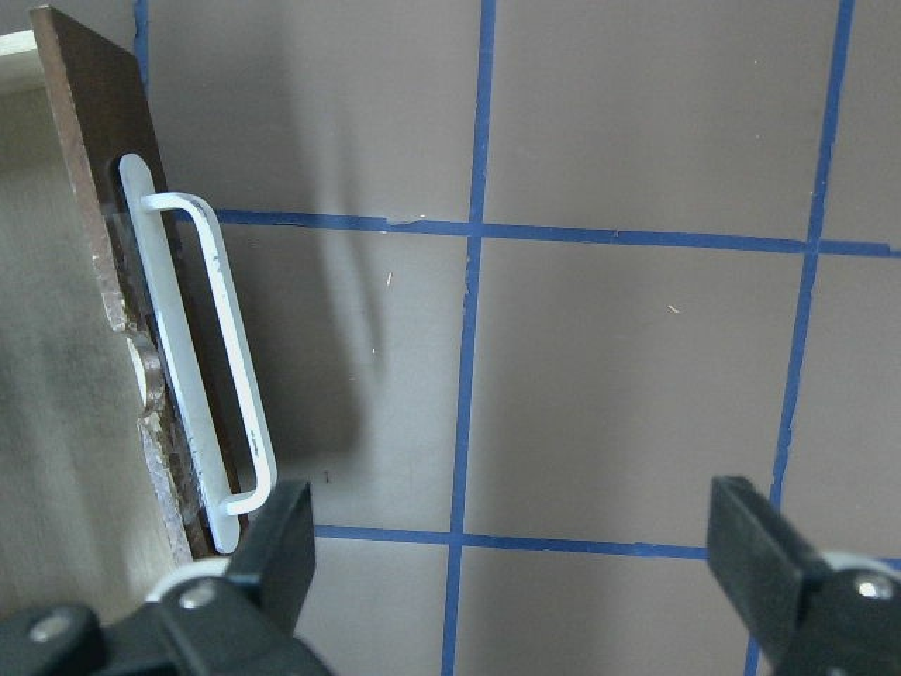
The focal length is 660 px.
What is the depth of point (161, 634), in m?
0.093
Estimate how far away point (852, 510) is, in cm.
49.2
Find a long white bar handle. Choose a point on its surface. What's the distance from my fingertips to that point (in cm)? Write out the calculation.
Where the fingertips would meet: pixel (509, 495), depth ≈ 15.9 cm
Long white bar handle: pixel (223, 506), depth ≈ 33.8 cm
Ahead = object depth - fingertip depth = 33.8 - 15.9 = 17.9 cm
Right of the fingertips ≈ -13.4 cm
Down from the fingertips ≈ 4.9 cm
Total distance = sqrt(ahead^2 + right^2 + down^2) = sqrt(17.9^2 + (-13.4)^2 + 4.9^2) = 22.9 cm
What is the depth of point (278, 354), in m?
0.481
